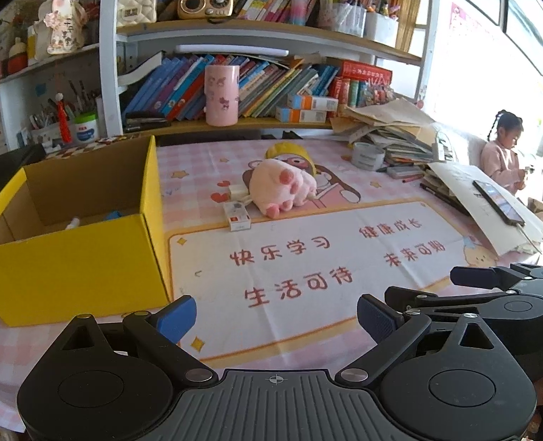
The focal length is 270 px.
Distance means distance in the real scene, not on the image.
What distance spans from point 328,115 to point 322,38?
25.5cm

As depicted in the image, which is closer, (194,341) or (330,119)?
(194,341)

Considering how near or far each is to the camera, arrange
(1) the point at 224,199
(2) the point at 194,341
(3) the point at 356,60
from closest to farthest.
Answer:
(2) the point at 194,341, (1) the point at 224,199, (3) the point at 356,60

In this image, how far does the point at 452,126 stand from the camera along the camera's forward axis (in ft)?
3.373

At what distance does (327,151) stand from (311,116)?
0.148 m

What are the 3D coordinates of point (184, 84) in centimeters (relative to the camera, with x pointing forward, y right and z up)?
(62.4, -23.7, 37.1)

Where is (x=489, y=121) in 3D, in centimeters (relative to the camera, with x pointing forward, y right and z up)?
(103.0, 121.6, 58.1)

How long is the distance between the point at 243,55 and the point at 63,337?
748mm

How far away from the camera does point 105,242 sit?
0.602 feet

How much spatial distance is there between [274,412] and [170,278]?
0.266 metres

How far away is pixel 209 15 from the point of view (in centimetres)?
48.5

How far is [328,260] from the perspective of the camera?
0.331 metres

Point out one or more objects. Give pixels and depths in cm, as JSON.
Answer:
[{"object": "open yellow cardboard box", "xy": [78, 237], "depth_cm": 17.0}]

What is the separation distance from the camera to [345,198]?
465 millimetres

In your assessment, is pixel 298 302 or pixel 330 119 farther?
pixel 330 119

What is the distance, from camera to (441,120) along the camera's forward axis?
1.129 metres

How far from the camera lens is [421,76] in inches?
26.91

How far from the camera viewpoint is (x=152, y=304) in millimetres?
244
